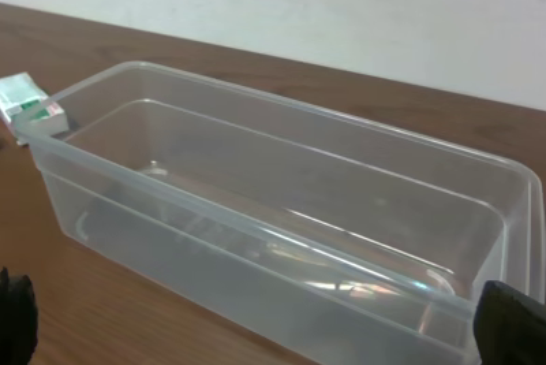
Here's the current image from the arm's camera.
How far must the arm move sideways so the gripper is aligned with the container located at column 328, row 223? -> 5.8 cm to the right, roughly.
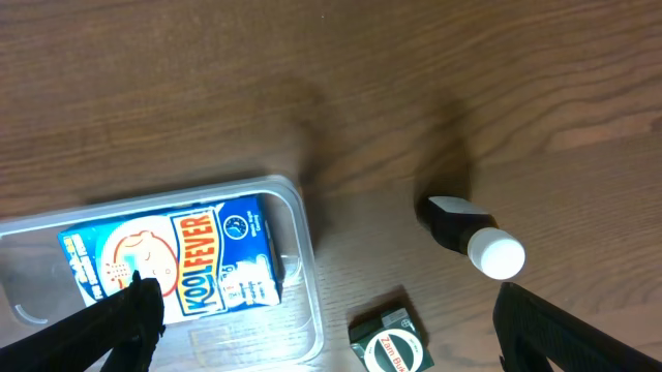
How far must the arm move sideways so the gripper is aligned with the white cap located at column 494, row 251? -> 10.8 cm to the right, roughly.
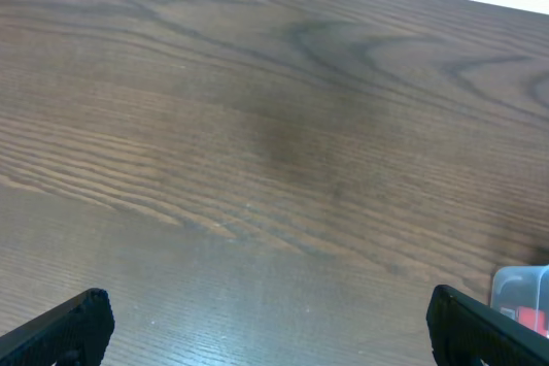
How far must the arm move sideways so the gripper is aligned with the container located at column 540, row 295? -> 25.0 cm to the right, roughly.
